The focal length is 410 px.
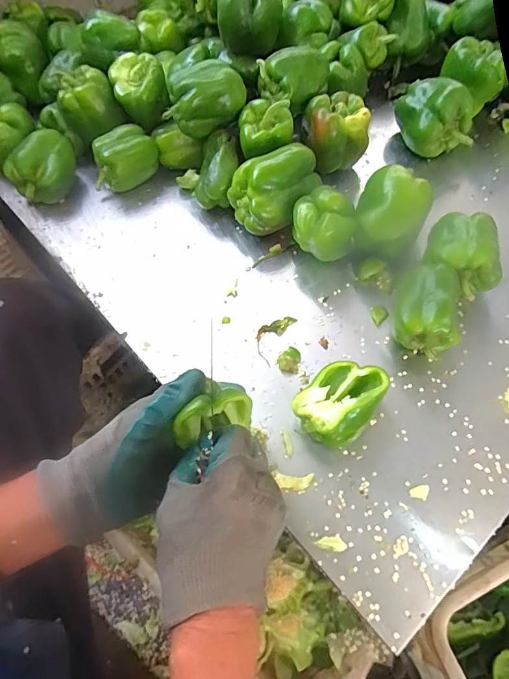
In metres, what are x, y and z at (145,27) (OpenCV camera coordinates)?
(-0.187, -0.533, 0.703)

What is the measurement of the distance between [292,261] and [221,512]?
0.372 metres

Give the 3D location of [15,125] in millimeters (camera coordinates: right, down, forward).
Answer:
(-363, -325, 625)

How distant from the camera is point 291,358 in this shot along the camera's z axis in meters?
0.491

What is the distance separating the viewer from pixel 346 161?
2.011ft

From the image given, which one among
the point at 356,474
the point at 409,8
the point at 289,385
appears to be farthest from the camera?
the point at 409,8

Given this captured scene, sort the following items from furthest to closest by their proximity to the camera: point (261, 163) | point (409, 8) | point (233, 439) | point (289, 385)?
point (409, 8)
point (261, 163)
point (289, 385)
point (233, 439)

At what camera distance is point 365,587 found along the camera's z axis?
0.374 m

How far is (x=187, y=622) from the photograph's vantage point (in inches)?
10.45

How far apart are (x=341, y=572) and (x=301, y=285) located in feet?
1.094

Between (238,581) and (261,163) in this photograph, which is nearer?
(238,581)

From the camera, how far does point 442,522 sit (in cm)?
39.5

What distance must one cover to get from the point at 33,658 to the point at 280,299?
17.22 inches

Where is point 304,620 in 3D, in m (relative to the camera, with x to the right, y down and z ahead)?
(0.056, 0.313, 0.457)

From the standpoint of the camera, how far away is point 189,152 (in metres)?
0.636

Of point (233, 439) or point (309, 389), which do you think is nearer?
point (233, 439)

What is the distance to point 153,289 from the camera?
55.4 cm

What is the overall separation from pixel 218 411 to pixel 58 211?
470mm

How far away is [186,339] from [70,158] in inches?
13.37

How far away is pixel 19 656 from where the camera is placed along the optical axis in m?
0.351

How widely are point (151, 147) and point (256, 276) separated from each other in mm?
270

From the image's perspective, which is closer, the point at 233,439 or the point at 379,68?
the point at 233,439

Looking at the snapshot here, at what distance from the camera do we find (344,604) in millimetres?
486
